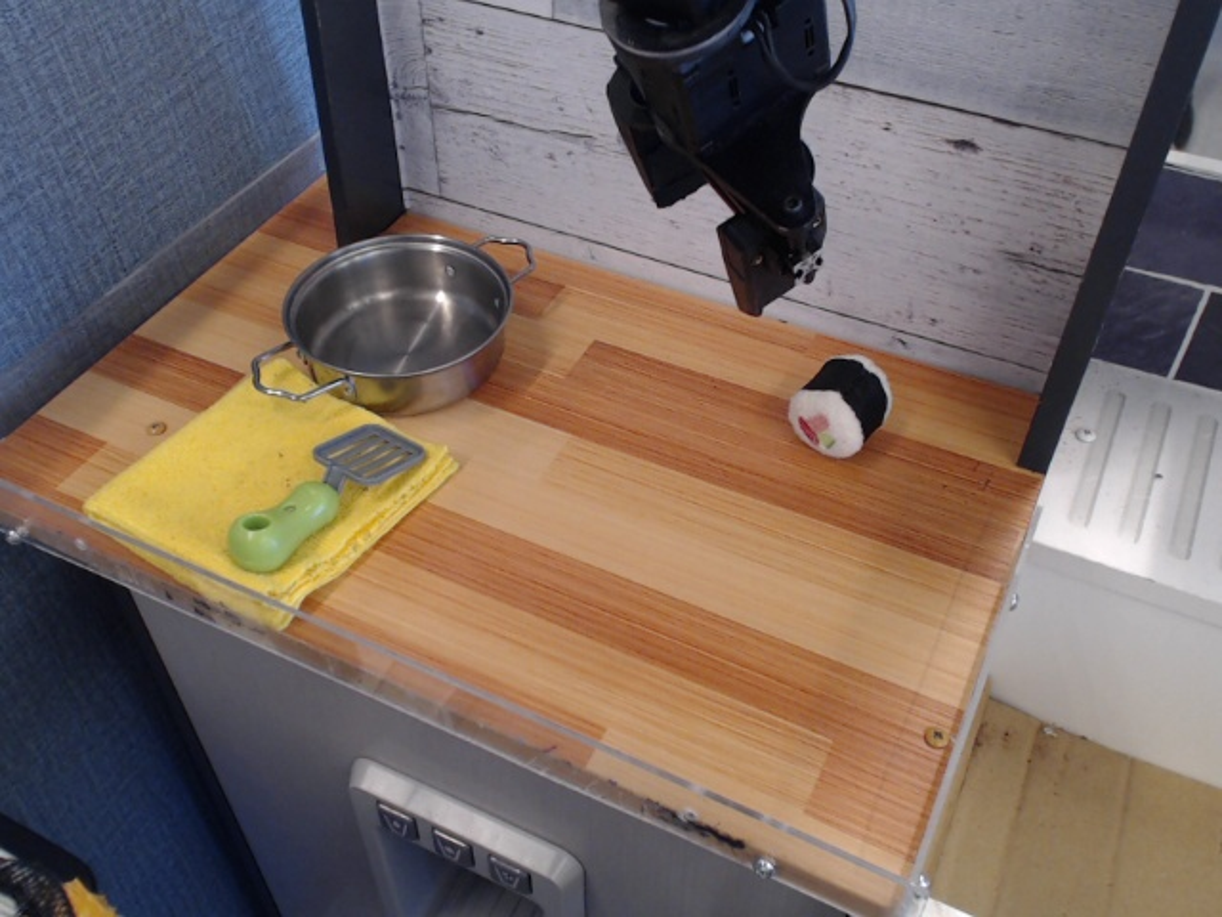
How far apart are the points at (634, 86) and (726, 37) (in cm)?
7.7
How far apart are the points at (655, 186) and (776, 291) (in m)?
0.057
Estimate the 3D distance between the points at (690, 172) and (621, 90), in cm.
4.6
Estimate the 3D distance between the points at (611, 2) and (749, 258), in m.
0.080
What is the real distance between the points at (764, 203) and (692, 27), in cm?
5.2
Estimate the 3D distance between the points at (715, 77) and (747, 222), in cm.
4.4
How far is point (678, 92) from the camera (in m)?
0.303
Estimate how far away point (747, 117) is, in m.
0.323
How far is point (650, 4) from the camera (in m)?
0.284
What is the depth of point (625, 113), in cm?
36.0
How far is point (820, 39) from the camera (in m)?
0.313
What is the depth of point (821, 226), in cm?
33.7
